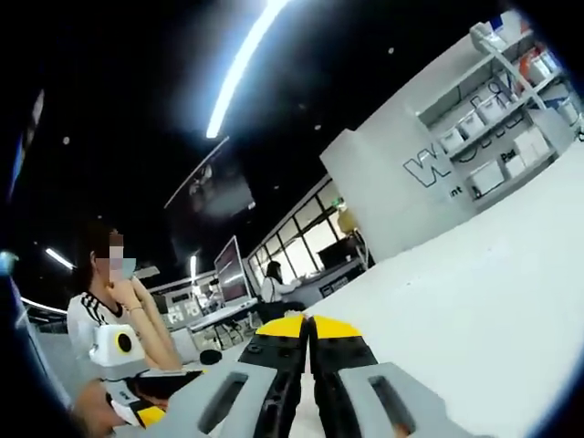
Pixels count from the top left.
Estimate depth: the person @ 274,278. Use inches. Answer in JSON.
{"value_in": 103.2}
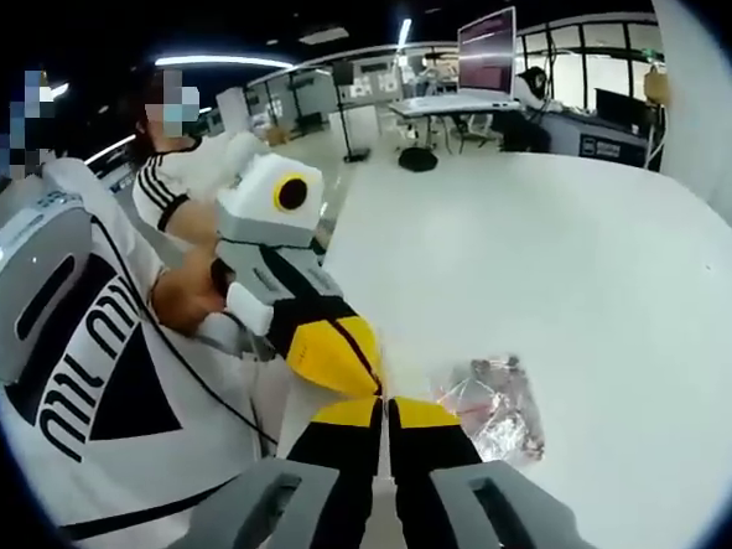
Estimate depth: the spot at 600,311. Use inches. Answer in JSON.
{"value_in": 6.6}
